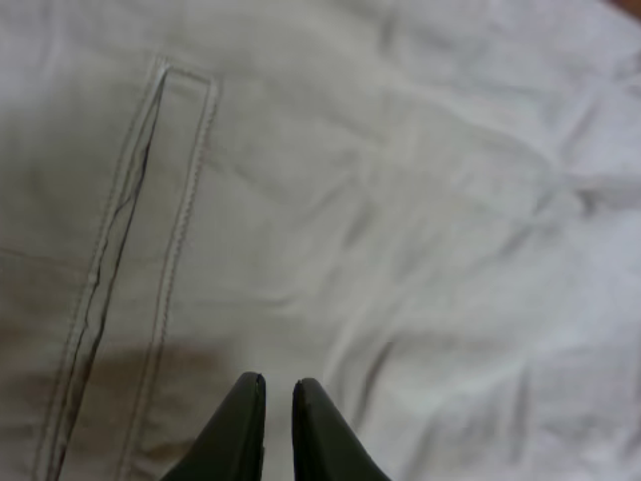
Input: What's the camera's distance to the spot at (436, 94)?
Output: It's 0.199m away.
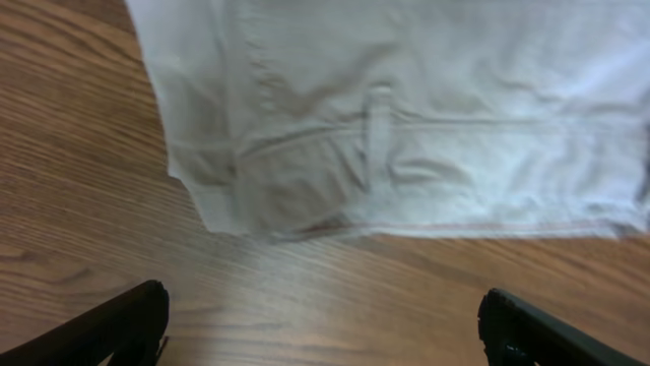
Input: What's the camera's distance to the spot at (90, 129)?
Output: It's 0.193m away.
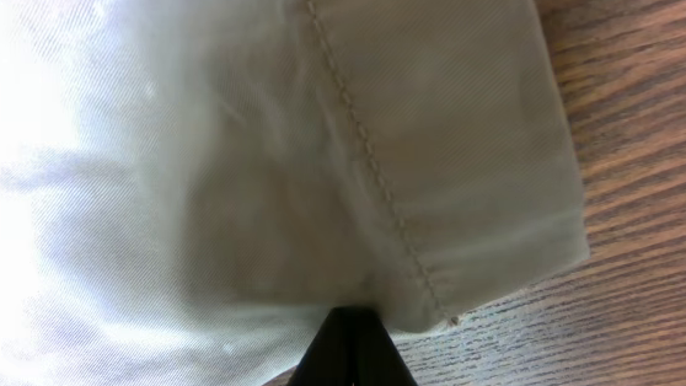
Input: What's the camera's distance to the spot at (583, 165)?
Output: It's 0.080m away.
